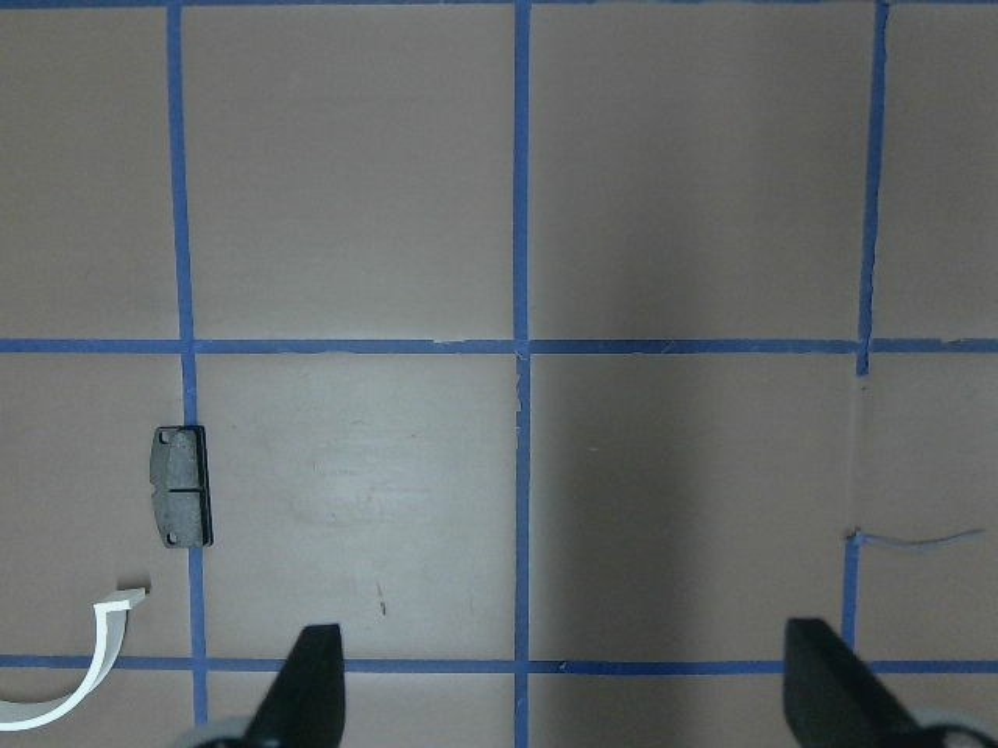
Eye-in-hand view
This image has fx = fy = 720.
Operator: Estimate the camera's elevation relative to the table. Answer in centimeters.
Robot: The camera is 51.5cm above the table.
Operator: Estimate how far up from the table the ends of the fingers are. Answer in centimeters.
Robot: To bring its tips level with the table, the hand must descend 36.1cm.
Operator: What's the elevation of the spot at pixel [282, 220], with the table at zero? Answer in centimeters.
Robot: Measured up from the table, the spot at pixel [282, 220] is at 0.0cm.
